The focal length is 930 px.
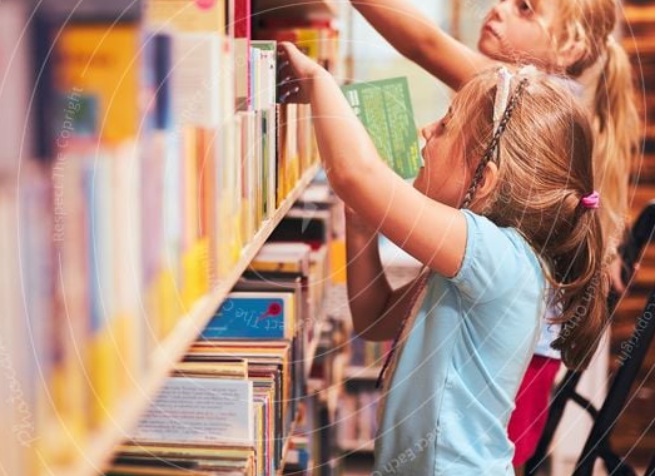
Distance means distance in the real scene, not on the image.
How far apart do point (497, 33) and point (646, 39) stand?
75.7 inches

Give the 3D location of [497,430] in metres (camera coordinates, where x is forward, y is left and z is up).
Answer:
(1.38, -0.25, -0.28)

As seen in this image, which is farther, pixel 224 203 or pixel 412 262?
pixel 412 262

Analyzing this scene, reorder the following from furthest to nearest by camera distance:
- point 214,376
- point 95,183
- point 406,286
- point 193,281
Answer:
point 406,286 > point 214,376 > point 193,281 > point 95,183

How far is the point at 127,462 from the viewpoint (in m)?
1.17

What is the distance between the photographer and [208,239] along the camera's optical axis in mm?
1079

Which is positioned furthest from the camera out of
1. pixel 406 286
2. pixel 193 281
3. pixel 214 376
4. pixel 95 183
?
pixel 406 286

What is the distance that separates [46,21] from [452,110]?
0.69 m

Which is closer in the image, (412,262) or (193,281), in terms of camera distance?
(193,281)

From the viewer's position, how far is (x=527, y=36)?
169cm

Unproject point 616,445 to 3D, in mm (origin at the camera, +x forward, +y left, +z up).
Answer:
(3470, -1069, -766)

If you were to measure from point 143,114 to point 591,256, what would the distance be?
0.79m

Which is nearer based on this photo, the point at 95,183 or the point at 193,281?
the point at 95,183

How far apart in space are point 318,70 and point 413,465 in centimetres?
58

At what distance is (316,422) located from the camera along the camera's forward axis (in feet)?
7.28

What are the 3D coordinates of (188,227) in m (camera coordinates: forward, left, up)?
(1.02, 0.15, 0.01)

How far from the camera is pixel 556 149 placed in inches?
52.9

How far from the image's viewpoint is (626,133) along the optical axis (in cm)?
188

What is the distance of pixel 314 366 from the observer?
2.17 meters

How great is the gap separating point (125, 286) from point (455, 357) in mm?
613

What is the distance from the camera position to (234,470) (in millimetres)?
1224

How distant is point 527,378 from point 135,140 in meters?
1.02

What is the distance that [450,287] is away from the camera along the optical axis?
4.36 feet
